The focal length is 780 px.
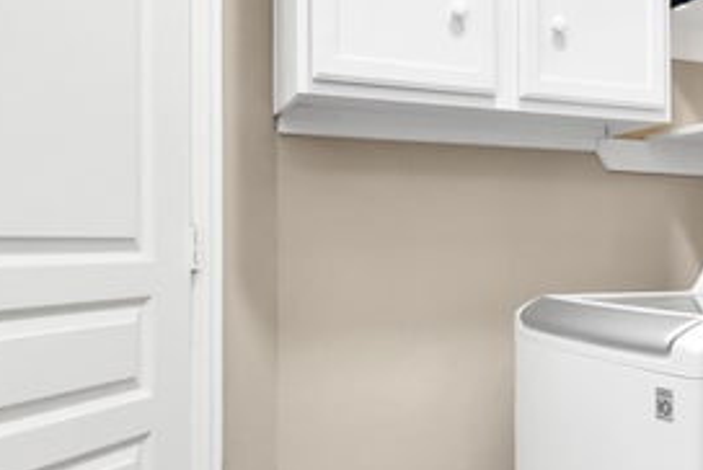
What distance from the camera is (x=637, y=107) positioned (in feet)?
5.92

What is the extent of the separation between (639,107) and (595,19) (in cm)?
24

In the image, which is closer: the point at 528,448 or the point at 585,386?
the point at 585,386

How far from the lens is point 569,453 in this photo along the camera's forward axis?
1412 millimetres

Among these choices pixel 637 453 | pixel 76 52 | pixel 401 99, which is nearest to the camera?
pixel 637 453

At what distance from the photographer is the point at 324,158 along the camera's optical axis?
1970 mm

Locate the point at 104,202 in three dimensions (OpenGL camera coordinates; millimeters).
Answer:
(-411, 58, -1485)

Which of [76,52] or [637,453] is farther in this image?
[76,52]

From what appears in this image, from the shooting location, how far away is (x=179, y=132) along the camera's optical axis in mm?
1630

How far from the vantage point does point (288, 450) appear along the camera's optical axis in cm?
196

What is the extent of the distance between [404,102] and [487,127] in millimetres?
395

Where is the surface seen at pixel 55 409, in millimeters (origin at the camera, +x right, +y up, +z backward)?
(-464, -284, -1426)

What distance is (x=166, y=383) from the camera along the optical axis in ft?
5.33

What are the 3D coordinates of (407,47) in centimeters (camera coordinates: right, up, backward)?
(13, 40, -167)

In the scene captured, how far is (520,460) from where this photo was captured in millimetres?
1662

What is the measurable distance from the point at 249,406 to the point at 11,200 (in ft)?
2.47

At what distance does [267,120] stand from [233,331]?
1.62 ft

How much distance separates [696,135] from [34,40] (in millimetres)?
1563

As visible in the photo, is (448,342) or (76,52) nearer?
(76,52)

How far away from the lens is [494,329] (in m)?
2.08

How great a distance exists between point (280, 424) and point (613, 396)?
3.07 ft

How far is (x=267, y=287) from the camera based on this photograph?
1.91m

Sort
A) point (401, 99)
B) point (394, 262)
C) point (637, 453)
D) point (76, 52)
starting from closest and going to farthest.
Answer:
1. point (637, 453)
2. point (76, 52)
3. point (401, 99)
4. point (394, 262)
